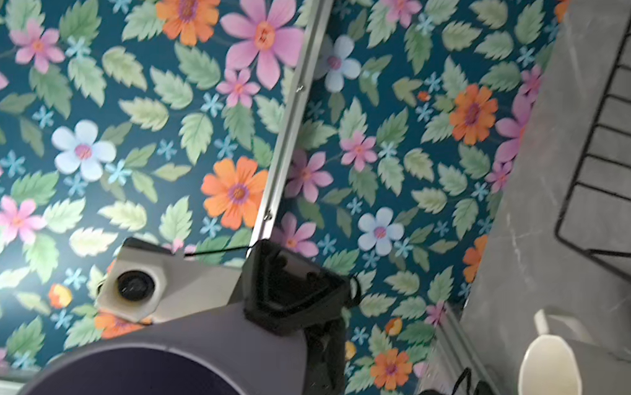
I'm trying to figure out if the surface at (350,261) or the surface at (311,71) is closer to the camera. Which? Use a full sentence. Of the surface at (350,261) and the surface at (311,71), nearest the camera position is the surface at (311,71).
Between the surface at (204,2) and the surface at (223,322), which is nearer the lens? Use a full sentence. Of the surface at (223,322) and the surface at (204,2), the lower depth value goes to the surface at (223,322).
Tell me the distance from the viewpoint to the wallpaper @ (69,255). Use a full sentence. Relative to the camera, the wallpaper @ (69,255) sits at a depth of 0.809 m.
What's the camera depth reading for the surface at (468,283)? Use a full sentence. The surface at (468,283) sits 0.815 m from the camera.
